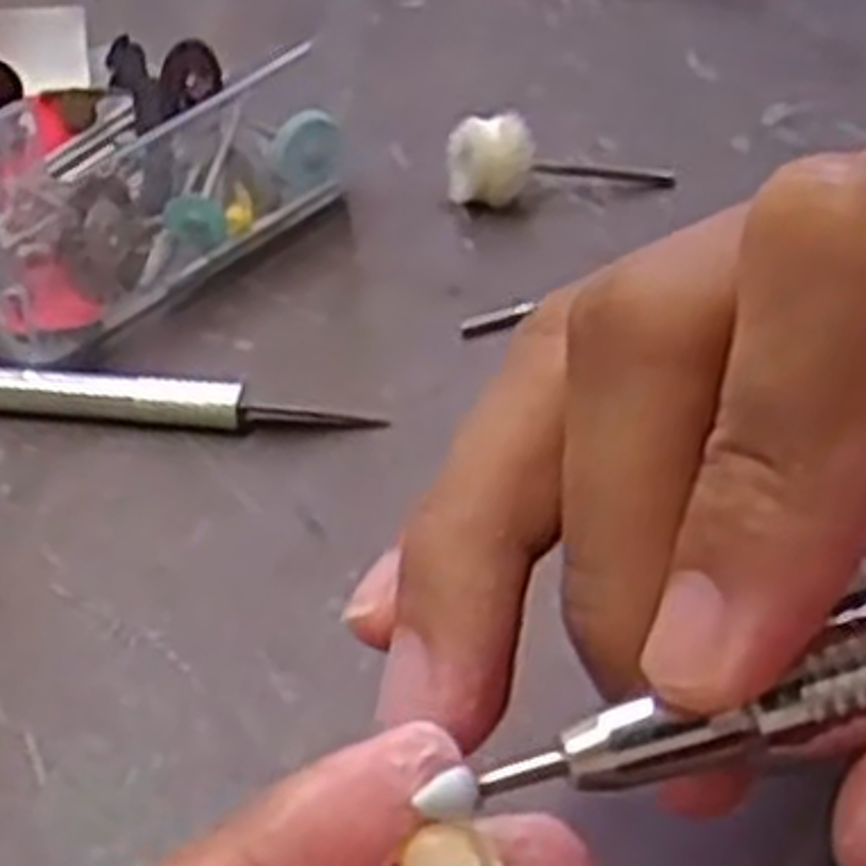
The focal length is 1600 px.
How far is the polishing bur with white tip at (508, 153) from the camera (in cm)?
32.1
